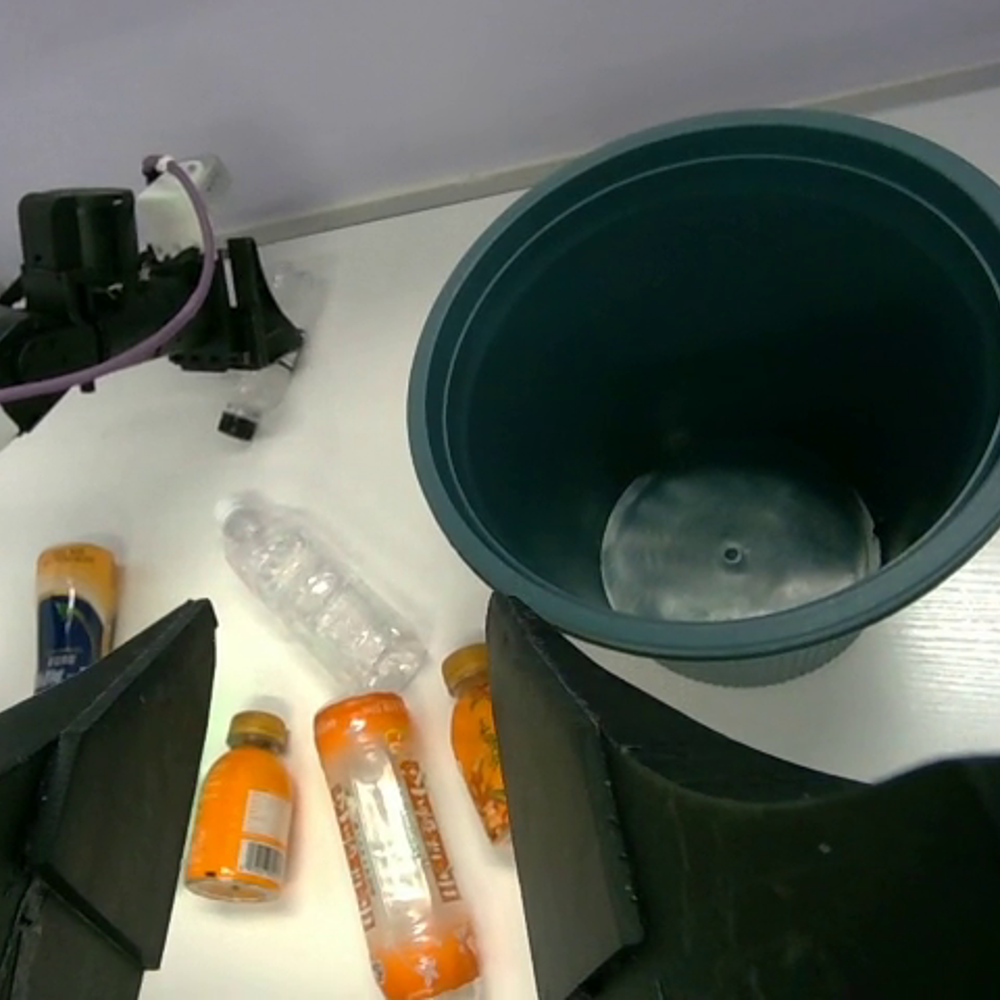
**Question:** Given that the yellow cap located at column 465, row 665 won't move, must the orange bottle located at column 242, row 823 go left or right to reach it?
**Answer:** right

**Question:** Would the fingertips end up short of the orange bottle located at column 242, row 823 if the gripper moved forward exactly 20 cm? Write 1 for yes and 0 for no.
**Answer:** 0

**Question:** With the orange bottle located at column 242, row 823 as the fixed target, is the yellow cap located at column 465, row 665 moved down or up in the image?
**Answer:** down

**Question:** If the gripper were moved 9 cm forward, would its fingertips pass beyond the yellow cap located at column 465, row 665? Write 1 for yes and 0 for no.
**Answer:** 0

